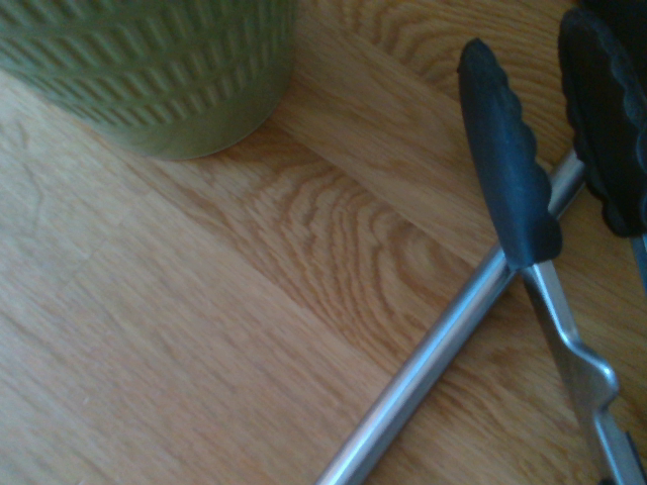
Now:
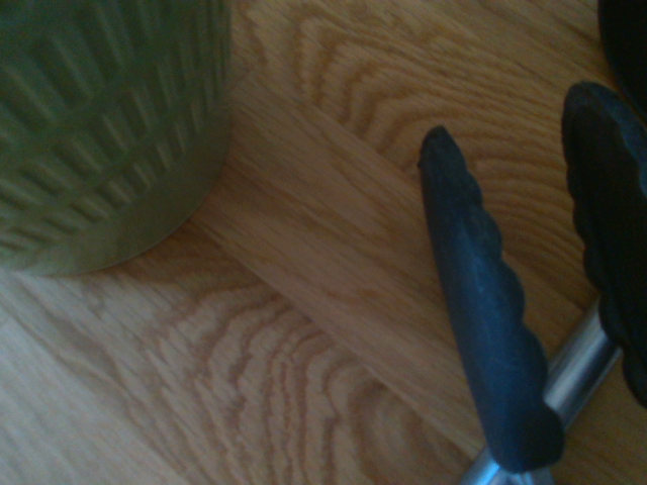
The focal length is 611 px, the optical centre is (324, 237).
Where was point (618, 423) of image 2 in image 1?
[581, 242]
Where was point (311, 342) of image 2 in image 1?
[359, 197]
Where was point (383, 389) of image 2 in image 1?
[411, 226]
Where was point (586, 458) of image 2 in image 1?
[558, 266]
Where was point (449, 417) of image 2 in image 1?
[459, 243]
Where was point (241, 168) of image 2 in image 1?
[303, 80]
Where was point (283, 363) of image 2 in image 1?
[340, 212]
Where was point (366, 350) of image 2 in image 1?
[398, 201]
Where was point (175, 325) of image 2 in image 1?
[264, 190]
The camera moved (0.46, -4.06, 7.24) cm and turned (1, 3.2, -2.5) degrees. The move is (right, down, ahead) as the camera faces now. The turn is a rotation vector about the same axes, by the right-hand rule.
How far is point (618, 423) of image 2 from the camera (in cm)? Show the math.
Match in image 1: (581, 242)
Lens distortion: small
Corrected for the turn = (581, 242) rotated by (-1, -3.2, 2.5) degrees = (541, 263)
Disparity in y = 263 - 423 = -160 px
Pixels from centre = 263 - 237 = 26 px
Depth = (focal length * move down - pixels from centre * move ahead) / disparity = (611 * (-4.06) - 26 * 7.24) / (-160) = (-2480.66 - 188.24) / (-160) = -2668.9 / (-160) = 16.7 cm
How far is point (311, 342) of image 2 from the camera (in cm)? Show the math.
Match in image 1: (359, 197)
Lens distortion: small
Corrected for the turn = (359, 197) rotated by (-1, -3.2, 2.5) degrees = (326, 209)
Disparity in y = 209 - 342 = -133 px
Pixels from centre = 209 - 237 = -28 px
Depth = (focal length * move down - pixels from centre * move ahead) / disparity = (611 * (-4.06) - (-28) * 7.24) / (-133) = (-2480.66 - (-202.72)) / (-133) = -2277.94 / (-133) = 17.1 cm
